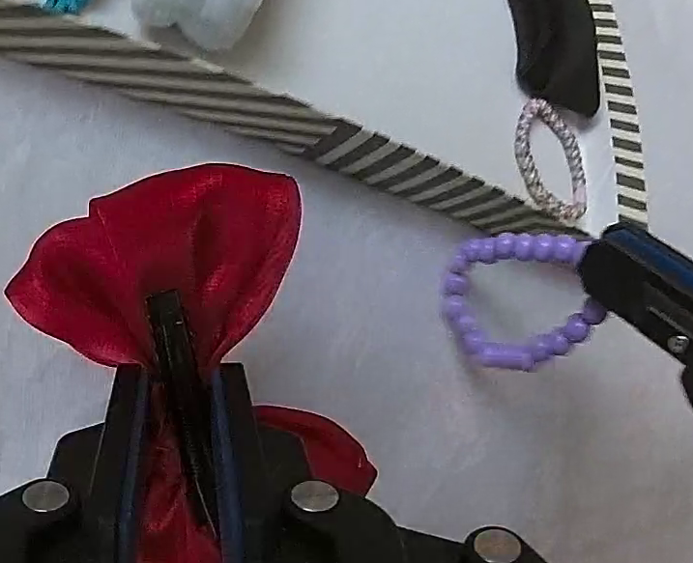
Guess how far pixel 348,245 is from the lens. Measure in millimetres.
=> 226
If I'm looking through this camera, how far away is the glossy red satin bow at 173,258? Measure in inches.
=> 4.5
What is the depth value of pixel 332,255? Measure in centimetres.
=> 22.1
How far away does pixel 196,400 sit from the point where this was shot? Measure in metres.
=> 0.116
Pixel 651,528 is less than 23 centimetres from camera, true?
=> Nope
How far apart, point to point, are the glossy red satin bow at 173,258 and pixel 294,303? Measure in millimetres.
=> 96
